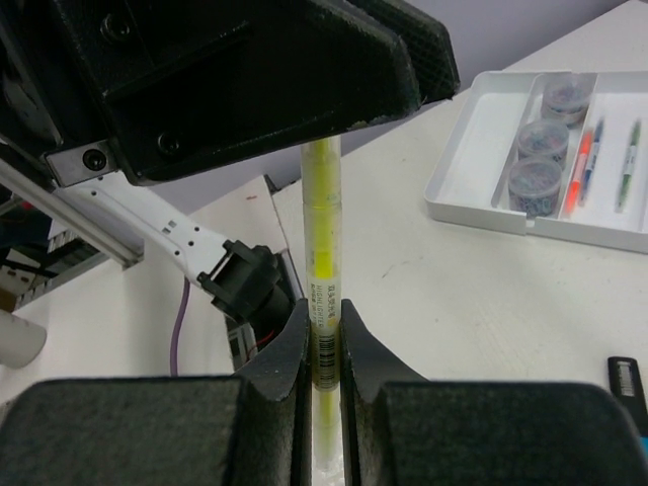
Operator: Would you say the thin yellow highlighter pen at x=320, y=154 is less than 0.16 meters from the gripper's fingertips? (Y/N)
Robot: Y.
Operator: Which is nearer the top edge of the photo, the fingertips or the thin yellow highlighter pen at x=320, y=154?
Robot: The thin yellow highlighter pen at x=320, y=154.
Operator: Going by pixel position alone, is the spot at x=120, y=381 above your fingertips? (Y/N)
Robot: N.
